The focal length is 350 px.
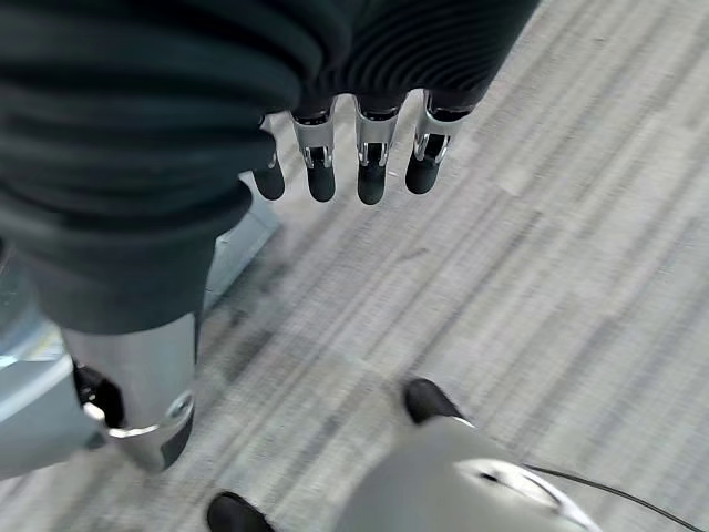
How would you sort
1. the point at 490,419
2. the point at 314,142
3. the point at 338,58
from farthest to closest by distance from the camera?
the point at 490,419 > the point at 314,142 > the point at 338,58

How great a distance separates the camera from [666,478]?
521 millimetres

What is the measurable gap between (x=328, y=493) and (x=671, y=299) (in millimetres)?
643

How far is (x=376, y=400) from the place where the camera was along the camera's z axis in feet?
1.93

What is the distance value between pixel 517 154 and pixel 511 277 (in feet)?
0.76

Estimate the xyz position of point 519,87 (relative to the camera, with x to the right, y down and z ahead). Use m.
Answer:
(0.345, -0.372, 0.667)

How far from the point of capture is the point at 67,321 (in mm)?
55

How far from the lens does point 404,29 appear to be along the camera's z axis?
66 mm

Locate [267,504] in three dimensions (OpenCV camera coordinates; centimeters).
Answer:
(-11.5, 36.7, 57.8)

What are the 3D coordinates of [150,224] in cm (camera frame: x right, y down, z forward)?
(-2.6, -0.8, 4.8)

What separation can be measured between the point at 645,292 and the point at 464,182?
1.135ft

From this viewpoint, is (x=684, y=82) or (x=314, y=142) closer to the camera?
(x=314, y=142)

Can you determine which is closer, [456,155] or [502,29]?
[502,29]

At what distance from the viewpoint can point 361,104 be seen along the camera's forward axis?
11.0cm

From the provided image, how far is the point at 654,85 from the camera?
2.068 feet

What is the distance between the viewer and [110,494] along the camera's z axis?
0.62 m

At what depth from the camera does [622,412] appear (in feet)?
1.80

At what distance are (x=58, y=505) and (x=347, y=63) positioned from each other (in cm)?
87.5

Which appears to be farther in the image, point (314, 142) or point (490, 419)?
point (490, 419)

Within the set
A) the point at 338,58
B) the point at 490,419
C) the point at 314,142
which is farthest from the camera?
the point at 490,419

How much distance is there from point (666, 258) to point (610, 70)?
0.36 metres

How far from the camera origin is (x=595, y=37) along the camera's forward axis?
66.4cm

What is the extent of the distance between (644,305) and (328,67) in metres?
0.72
